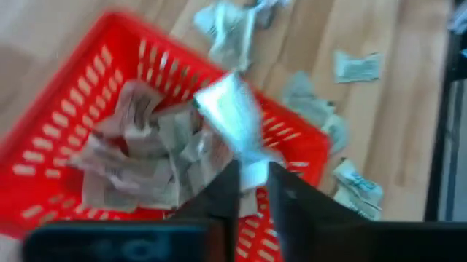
Alignment to the bright red low-walled plastic basket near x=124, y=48, two components please: lateral and vertical. Reply in plain English. -> Just 7.7cm left and 5.5cm up.
Forward distance along the gripper's pointing direction, fingertips to the bright red low-walled plastic basket? Reply in plain English. -> I'd say 5.4cm.
